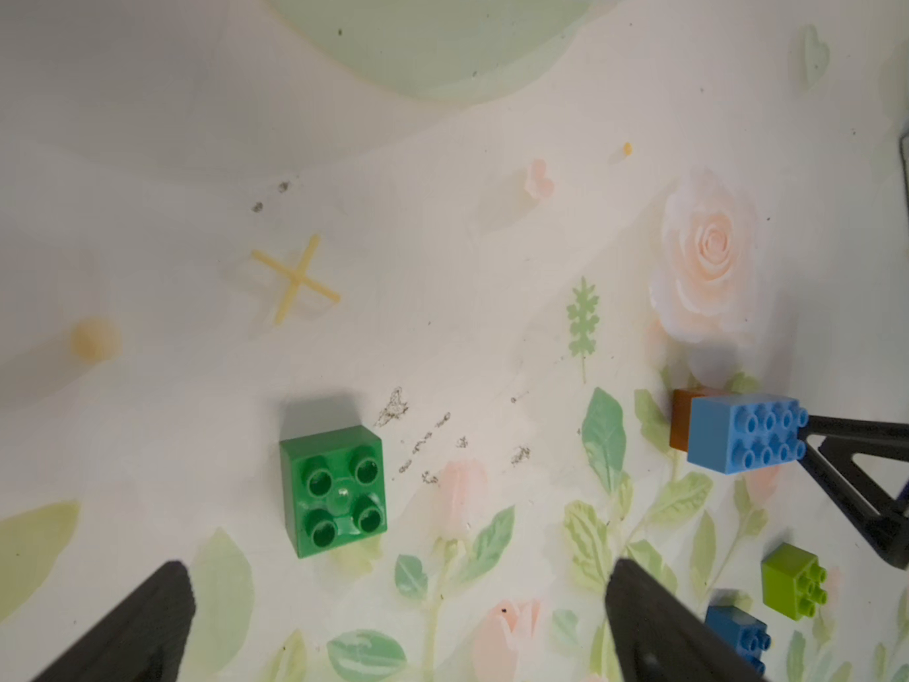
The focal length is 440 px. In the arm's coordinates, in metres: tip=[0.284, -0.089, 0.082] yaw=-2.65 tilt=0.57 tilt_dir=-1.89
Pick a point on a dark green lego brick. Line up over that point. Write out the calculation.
Dark green lego brick: pixel (331, 463)
Spot straight below the gripper: (333, 489)
Error right in the image ≈ 0.000 m
Error up in the image ≈ 0.008 m
Image right, in the arm's axes = (cos(yaw), sin(yaw)) = (cos(-2.65), sin(-2.65)) = (-0.882, -0.472)
Image up, in the arm's axes = (-sin(yaw), cos(yaw)) = (0.472, -0.882)
Move = error right * image right + error up * image up = 0.000 * (-0.882, -0.472) + 0.008 * (0.472, -0.882) = (0.004, -0.007) m
New position = tip + move = (0.284, -0.089) + (0.004, -0.007) = (0.288, -0.096) m
Distance to move = sqrt(0.004^2 + (-0.007)^2) = 0.008 m
Lined up to begin with (within 0.02 m)? 0.008 < 0.02, so yes
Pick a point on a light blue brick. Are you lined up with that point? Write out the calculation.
Light blue brick: pixel (744, 427)
Spot straight below the gripper: (333, 489)
Error right in the image ≈ 0.195 m
Error up in the image ≈ 0.000 m
Image right, in the arm's axes = (cos(yaw), sin(yaw)) = (cos(-2.65), sin(-2.65)) = (-0.882, -0.472)
Image up, in the arm's axes = (-sin(yaw), cos(yaw)) = (0.472, -0.882)
Move = error right * image right + error up * image up = 0.195 * (-0.882, -0.472) + 0.000 * (0.472, -0.882) = (-0.172, -0.092) m
New position = tip + move = (0.284, -0.089) + (-0.172, -0.092) = (0.112, -0.181) m
Distance to move = sqrt((-0.172)^2 + (-0.092)^2) = 0.195 m
Lined up (within 0.02 m)? 0.195 >= 0.02, so no
